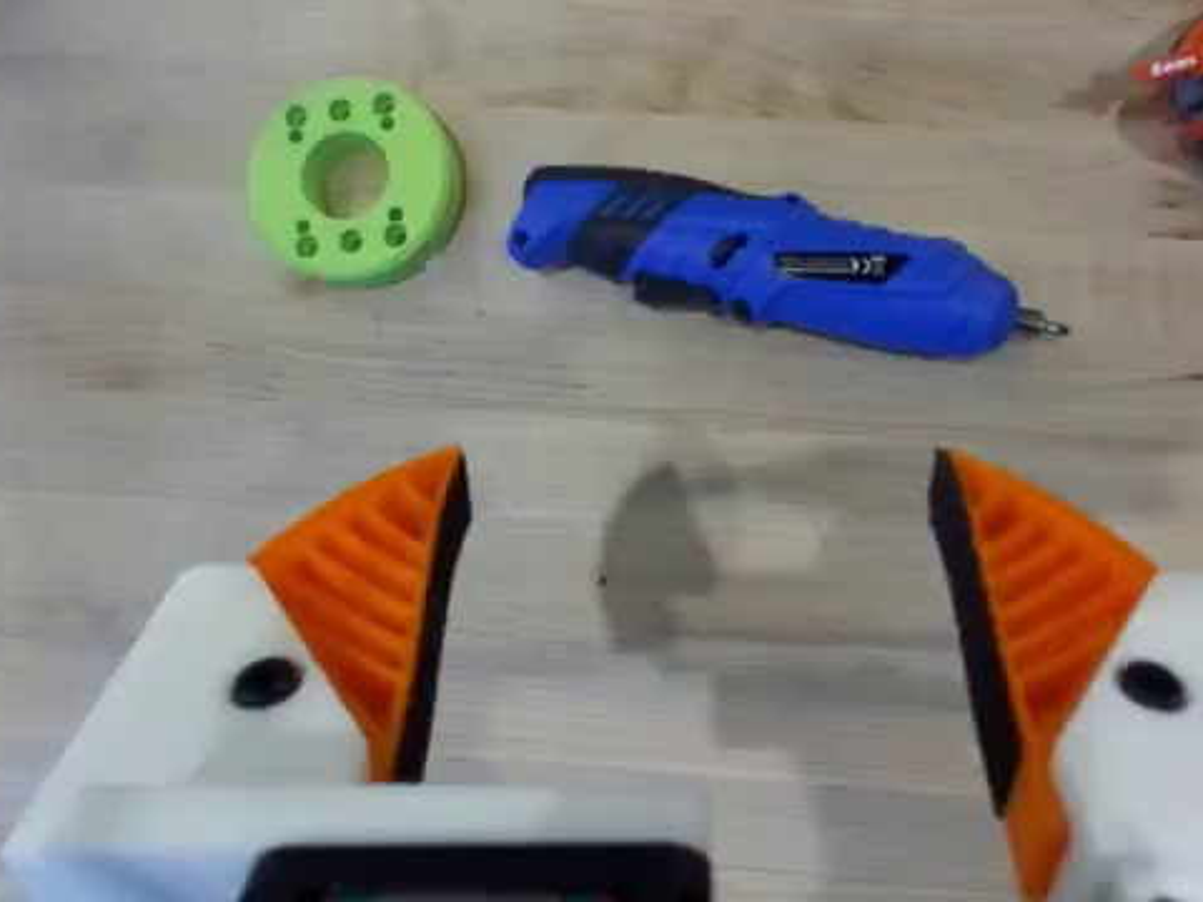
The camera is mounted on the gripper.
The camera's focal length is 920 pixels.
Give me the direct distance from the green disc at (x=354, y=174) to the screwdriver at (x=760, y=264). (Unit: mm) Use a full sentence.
The Euclidean distance from the green disc at (x=354, y=174) to the screwdriver at (x=760, y=264) measures 189 millimeters.

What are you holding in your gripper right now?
Nothing, it's empty.

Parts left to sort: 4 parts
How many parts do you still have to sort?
4 parts

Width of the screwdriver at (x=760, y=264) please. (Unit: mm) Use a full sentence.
The screwdriver at (x=760, y=264) has a width of 51 millimeters.

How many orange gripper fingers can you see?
Two

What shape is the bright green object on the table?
It is a round ring with a hole through its center.

